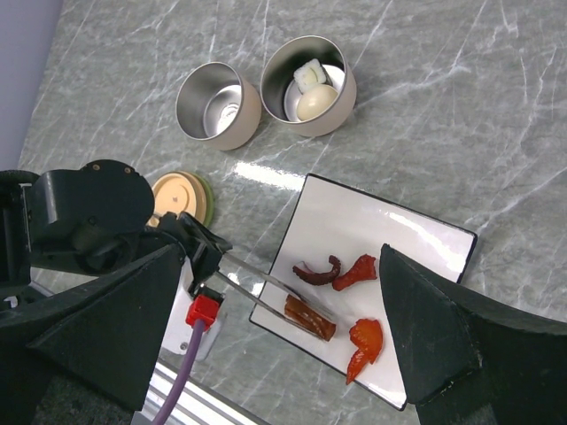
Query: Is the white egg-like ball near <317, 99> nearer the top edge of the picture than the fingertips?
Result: Yes.
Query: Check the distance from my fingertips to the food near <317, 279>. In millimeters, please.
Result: The food near <317, 279> is 301 millimeters away.
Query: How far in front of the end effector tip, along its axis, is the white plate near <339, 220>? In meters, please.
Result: Close to 0.193 meters.
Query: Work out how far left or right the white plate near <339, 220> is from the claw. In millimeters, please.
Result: 67 millimeters right, roughly.
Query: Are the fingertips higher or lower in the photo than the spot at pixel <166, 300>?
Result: The fingertips are higher in the photo.
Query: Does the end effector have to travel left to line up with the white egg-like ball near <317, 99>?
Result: No
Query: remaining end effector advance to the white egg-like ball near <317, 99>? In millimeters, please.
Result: 314 millimeters.
